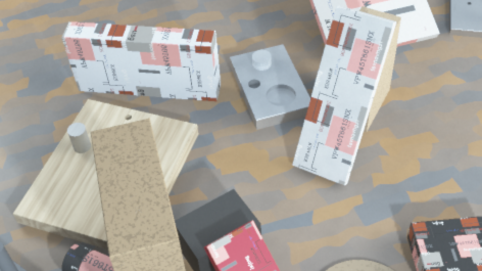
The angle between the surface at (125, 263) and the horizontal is 90°.
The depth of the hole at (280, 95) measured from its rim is 0.6 cm.
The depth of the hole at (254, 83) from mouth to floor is 1.0 cm.
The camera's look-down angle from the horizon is 50°.
